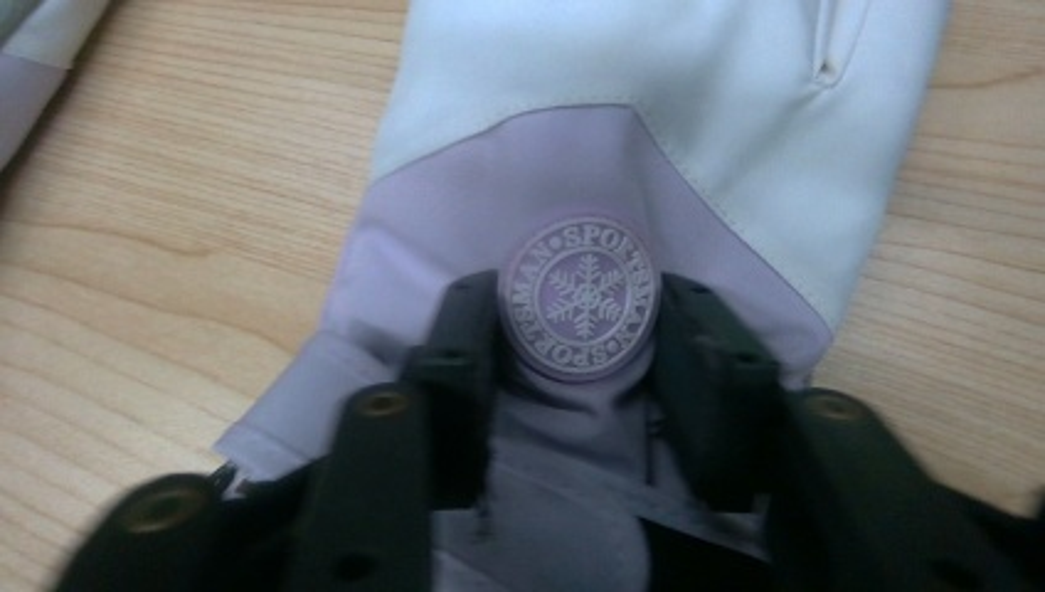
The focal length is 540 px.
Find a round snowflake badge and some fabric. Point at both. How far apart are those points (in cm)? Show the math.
Round snowflake badge: at (577, 279), depth ≈ 9.1 cm
Fabric: at (701, 122), depth ≈ 11.4 cm
Offset in the image plane ≈ 4.5 cm
Depth offset = 11.4 - 9.1 = 2.3 cm
Distance = sqrt(offset in the image plane^2 + depth offset^2) = sqrt(4.5^2 + 2.3^2) = 5.1 cm
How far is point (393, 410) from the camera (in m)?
0.068
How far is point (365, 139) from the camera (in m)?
0.141
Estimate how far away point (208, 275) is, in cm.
13.6
